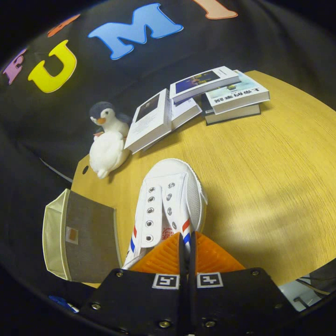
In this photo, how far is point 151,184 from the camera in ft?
0.607

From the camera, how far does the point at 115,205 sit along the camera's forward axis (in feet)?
1.495

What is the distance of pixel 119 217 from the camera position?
420 millimetres

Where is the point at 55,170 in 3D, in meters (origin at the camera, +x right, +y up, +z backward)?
(-0.906, -0.007, -0.979)

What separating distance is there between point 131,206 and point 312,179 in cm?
45.0

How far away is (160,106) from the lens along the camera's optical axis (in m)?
0.472

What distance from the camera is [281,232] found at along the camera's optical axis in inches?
7.42

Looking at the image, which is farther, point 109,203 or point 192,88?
point 109,203

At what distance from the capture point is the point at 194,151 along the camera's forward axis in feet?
1.317

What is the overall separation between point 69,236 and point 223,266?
1.039ft

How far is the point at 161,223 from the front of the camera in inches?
5.60

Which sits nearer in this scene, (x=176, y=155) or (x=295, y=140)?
(x=295, y=140)

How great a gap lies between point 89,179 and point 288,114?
0.815 metres

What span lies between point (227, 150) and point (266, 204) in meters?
0.176

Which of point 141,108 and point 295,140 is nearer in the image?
point 295,140

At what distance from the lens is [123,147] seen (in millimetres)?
506

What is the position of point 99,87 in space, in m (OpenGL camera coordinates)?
(-0.358, 0.461, -0.607)
